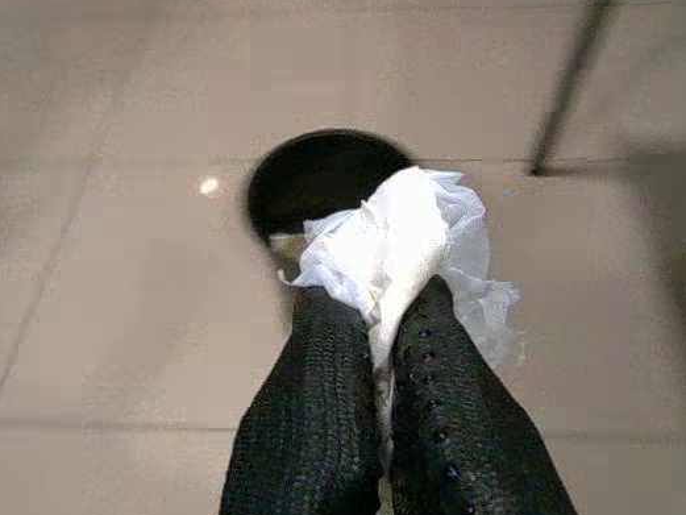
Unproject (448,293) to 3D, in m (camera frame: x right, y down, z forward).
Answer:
(0.017, 0.006, 0.085)

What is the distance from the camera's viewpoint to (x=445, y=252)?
90 millimetres

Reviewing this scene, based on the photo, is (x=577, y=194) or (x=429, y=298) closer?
(x=429, y=298)

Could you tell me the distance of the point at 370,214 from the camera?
4.01 inches

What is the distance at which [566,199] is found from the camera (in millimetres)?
971

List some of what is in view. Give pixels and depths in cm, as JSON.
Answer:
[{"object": "crumpled white tissue", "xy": [400, 246], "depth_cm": 8.8}]

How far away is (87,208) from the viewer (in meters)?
1.006

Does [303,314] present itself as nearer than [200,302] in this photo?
Yes

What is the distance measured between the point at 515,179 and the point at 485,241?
94.8cm

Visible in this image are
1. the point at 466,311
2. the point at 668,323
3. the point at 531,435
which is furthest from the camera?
the point at 668,323

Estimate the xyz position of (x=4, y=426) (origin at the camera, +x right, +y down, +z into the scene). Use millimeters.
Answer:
(-517, 257, 791)

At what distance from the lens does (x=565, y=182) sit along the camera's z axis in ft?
3.255

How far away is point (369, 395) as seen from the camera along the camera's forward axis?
6.4 cm

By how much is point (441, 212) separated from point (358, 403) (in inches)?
1.90

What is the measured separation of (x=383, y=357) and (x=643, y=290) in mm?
942

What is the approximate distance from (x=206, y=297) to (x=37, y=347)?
0.940 ft

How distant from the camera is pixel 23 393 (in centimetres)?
81.7

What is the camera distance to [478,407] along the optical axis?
6.1cm
